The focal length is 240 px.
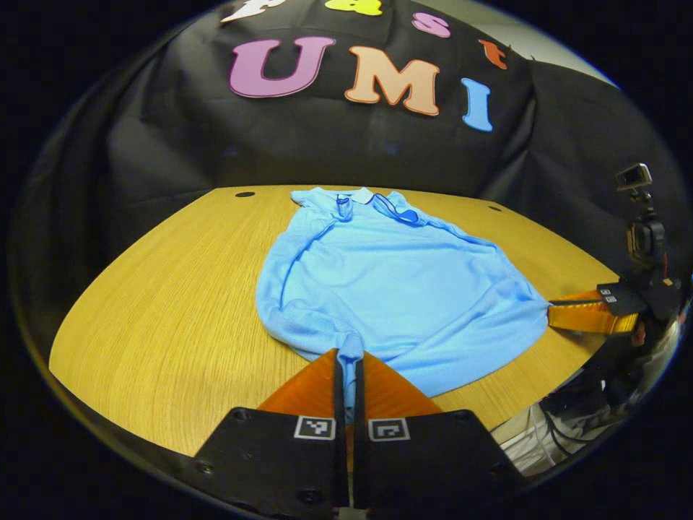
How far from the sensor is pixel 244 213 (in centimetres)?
41.5

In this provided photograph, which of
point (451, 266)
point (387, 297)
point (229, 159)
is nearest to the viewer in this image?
point (387, 297)

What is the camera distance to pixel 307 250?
11.17 inches

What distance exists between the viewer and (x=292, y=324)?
0.524 feet

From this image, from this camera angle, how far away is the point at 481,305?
0.191 metres

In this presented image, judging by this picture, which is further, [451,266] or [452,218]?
[452,218]

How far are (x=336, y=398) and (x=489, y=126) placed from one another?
3.206 feet

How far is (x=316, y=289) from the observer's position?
217 millimetres

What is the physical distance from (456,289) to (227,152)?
73.1 cm

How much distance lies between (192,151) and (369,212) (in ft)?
2.008

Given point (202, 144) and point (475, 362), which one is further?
point (202, 144)

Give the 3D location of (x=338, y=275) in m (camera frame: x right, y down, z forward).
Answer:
(-0.008, 0.019, 0.246)

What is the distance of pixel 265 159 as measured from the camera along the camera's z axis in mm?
622

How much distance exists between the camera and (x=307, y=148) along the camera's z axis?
24.60 inches

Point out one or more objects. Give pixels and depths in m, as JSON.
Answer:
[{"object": "rounded wooden counter", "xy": [180, 303], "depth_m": 0.178}]

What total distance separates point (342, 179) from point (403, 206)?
29.7 cm

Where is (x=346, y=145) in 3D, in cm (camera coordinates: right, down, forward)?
(-0.1, -40.3, 63.6)

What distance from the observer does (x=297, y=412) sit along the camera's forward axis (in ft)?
0.256
